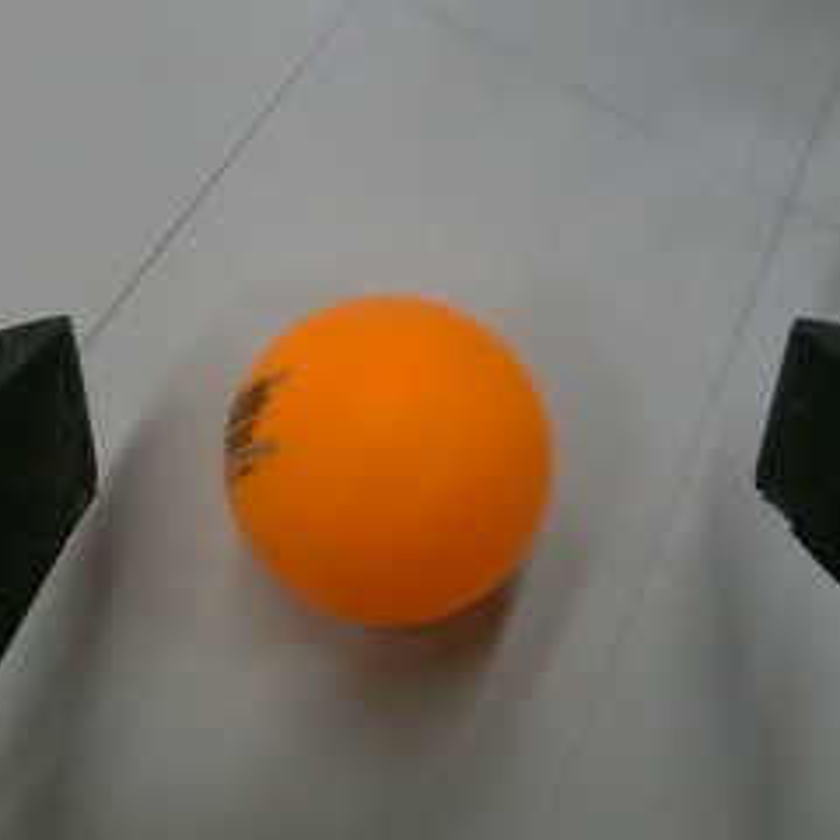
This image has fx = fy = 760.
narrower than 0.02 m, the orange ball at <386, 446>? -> No.
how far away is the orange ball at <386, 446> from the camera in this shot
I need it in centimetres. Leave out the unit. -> 7.8
